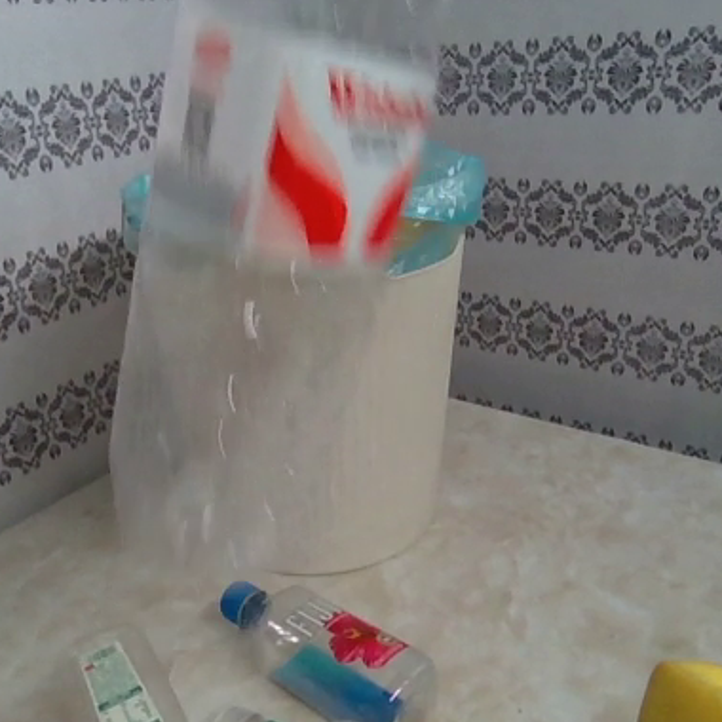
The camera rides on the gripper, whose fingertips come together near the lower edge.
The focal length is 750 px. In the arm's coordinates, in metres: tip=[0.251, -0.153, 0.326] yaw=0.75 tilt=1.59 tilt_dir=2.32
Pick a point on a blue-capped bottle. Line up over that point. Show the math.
Blue-capped bottle: at (354, 671)
Spot straight below the gripper: below the image
Error right in the image ≈ 0.030 m
Error up in the image ≈ 0.270 m
Image right, in the arm's axes = (cos(yaw), sin(yaw)) = (cos(0.75), sin(0.75)) = (0.732, 0.682)
Image up, in the arm's axes = (-sin(yaw), cos(yaw)) = (-0.682, 0.732)
Move = error right × image right + error up × image up = 0.030 × (0.732, 0.682) + 0.270 × (-0.682, 0.732) = (-0.162, 0.218) m
Goal = tip + move = (0.251, -0.153) + (-0.162, 0.218) = (0.089, 0.065) m
Distance to move = √((-0.162)² + 0.218²) = 0.272 m
Already lined up (within 0.02 m)? 0.272 ≥ 0.02, so no
